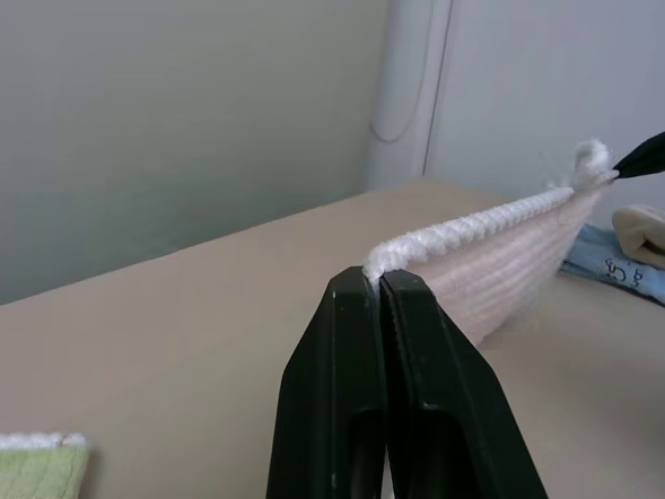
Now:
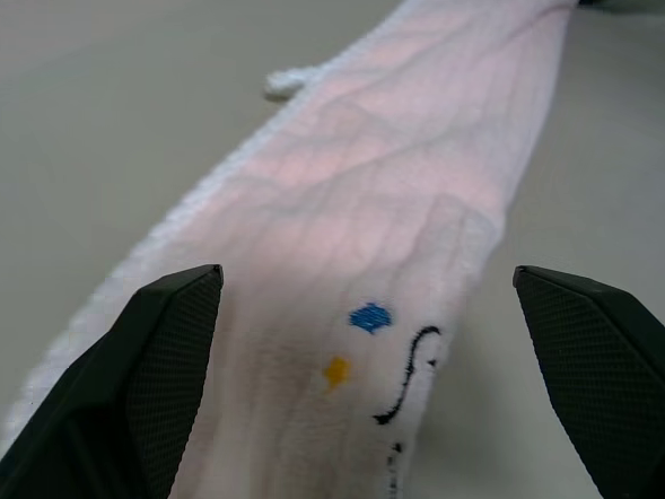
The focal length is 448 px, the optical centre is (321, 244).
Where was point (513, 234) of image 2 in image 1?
out of view
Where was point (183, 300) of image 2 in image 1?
on the gripper
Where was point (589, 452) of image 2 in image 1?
on the gripper
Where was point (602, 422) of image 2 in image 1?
on the gripper
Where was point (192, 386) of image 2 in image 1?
on the gripper
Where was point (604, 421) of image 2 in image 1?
on the gripper
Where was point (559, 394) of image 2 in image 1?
on the gripper
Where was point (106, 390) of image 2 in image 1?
on the gripper
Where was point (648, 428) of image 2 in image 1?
on the gripper
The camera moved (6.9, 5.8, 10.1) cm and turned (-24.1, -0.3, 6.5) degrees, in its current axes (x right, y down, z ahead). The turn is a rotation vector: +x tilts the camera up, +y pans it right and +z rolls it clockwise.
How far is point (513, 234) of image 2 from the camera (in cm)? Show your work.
In image 1: out of view, so can't triangulate
Depth ≈ 17.8 cm
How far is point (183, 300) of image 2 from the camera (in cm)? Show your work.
In image 1: it moves with the camera, so can't triangulate
Depth ≈ 8.0 cm
